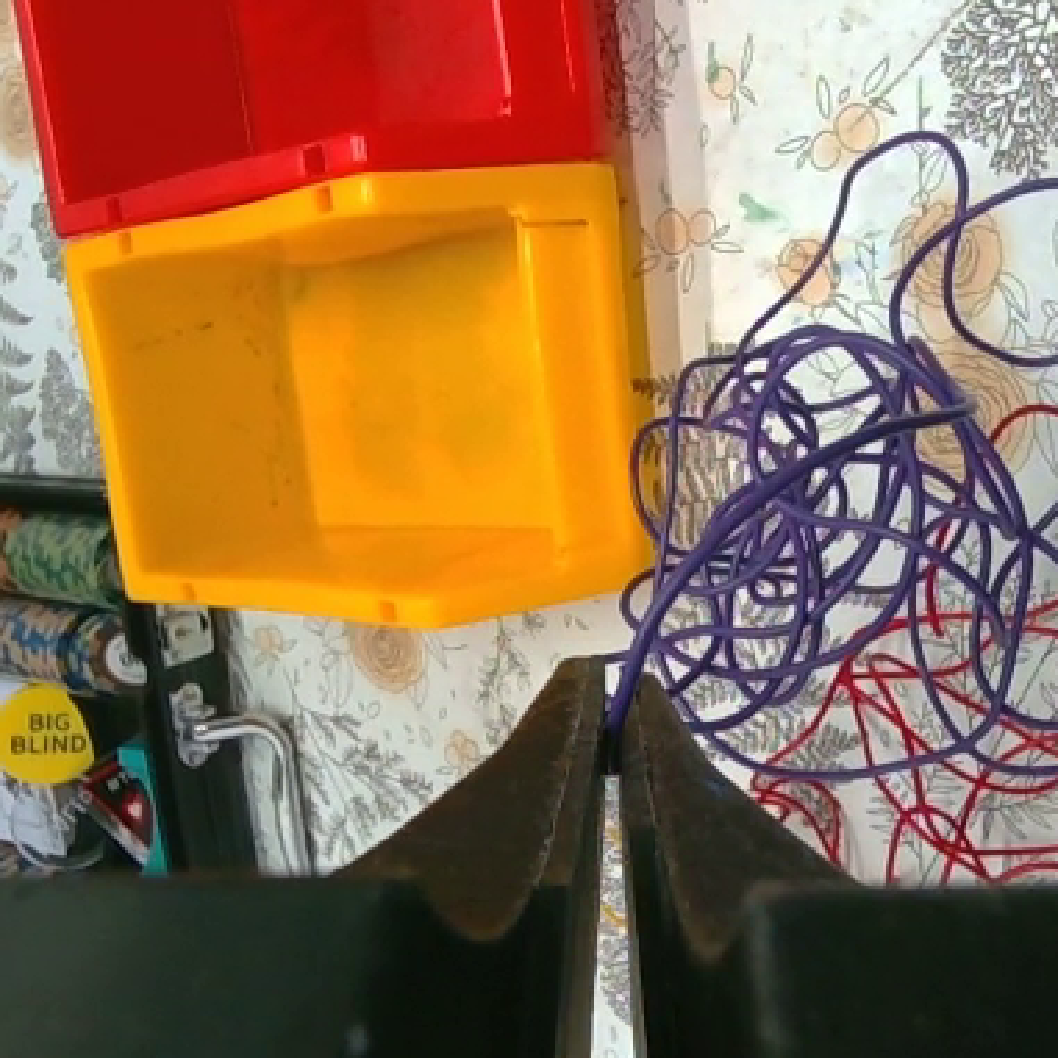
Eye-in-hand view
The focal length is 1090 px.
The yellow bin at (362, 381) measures 117 mm across.
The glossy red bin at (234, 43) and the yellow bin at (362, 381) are 129 mm apart.
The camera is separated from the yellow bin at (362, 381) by 396 mm.
